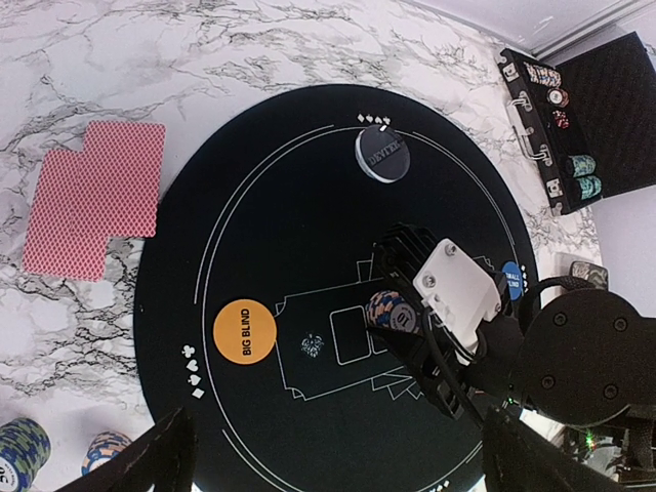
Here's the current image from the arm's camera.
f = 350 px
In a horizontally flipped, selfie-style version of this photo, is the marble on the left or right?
right
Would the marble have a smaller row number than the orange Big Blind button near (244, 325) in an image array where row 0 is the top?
yes
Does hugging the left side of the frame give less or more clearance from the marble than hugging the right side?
less
